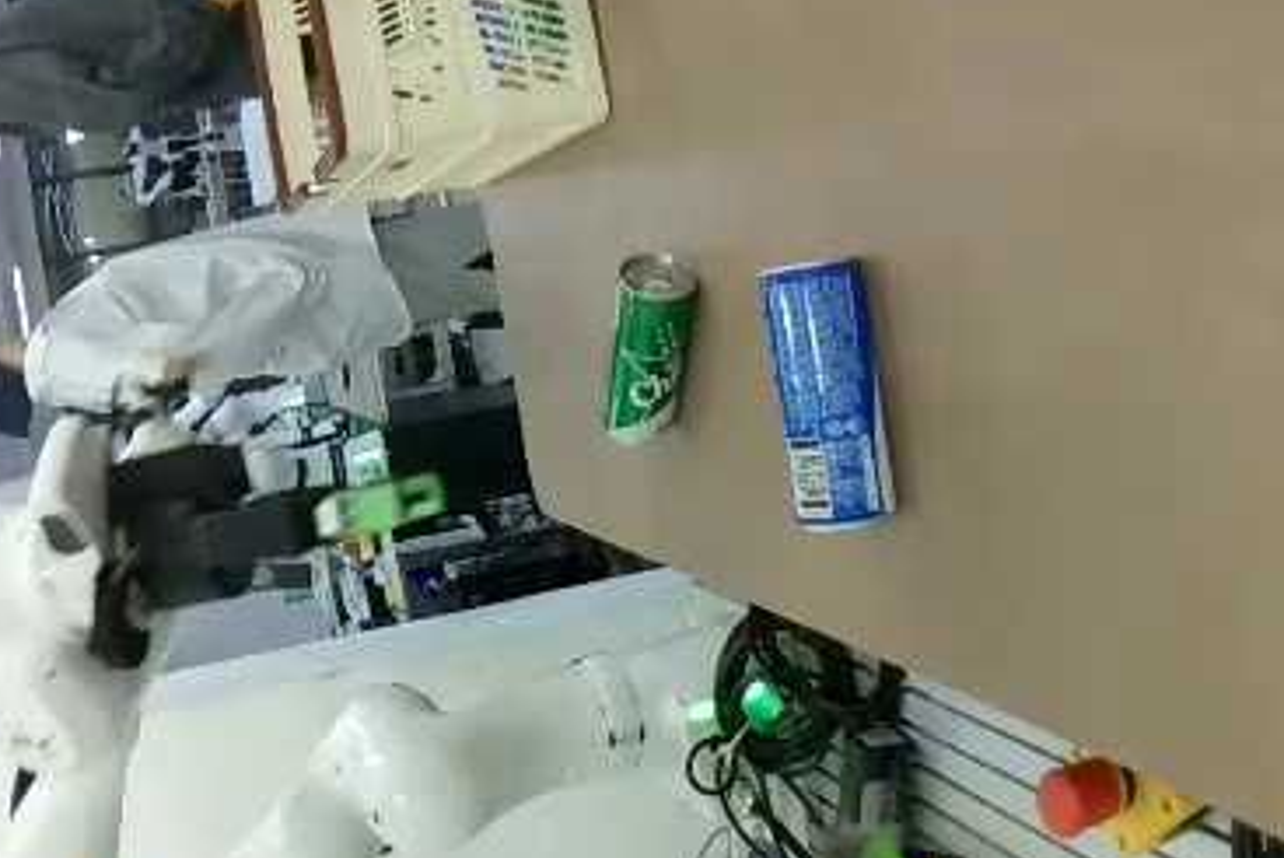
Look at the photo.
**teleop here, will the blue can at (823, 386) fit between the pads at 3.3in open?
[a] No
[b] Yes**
[b]

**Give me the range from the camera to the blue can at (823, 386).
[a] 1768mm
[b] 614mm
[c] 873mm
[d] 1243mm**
[b]

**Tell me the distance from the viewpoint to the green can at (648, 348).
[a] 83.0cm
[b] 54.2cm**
[a]

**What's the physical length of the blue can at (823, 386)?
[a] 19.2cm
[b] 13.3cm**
[b]

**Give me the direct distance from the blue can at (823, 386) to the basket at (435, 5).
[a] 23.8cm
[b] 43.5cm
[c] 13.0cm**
[b]

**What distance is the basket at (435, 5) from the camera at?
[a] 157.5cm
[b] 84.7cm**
[b]

